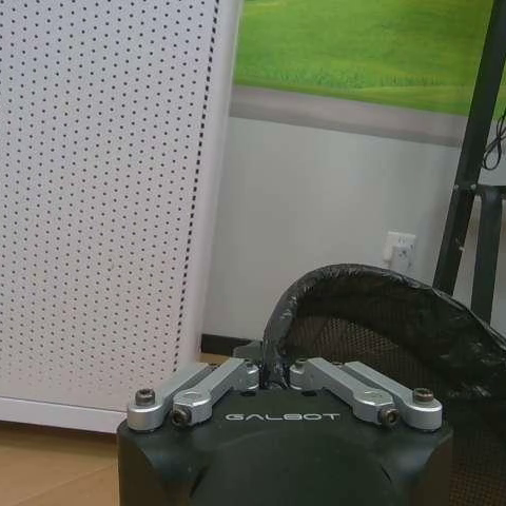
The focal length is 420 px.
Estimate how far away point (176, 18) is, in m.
0.605
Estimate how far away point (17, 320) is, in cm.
68.3
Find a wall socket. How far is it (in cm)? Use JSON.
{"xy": [400, 245], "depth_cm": 118.3}
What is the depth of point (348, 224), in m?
1.188
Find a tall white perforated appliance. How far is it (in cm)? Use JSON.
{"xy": [70, 116], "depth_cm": 62.8}
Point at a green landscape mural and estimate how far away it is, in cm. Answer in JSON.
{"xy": [407, 53], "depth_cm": 110.8}
